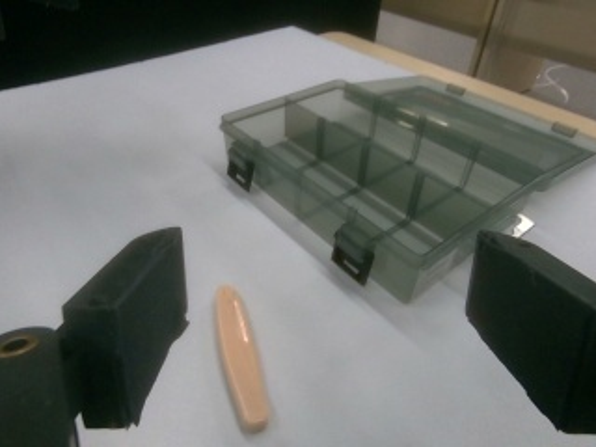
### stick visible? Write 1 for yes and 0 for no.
1

